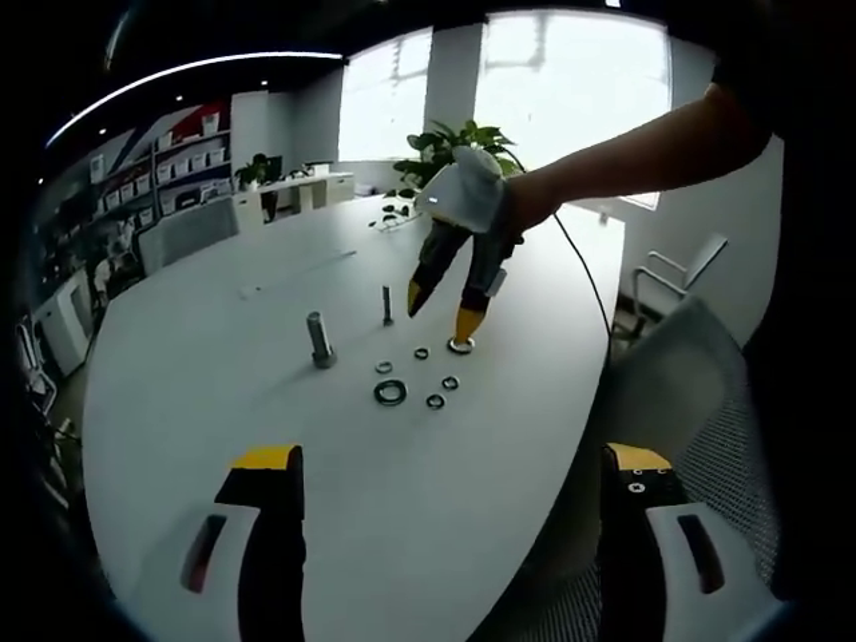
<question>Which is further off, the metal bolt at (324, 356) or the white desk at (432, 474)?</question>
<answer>metal bolt</answer>
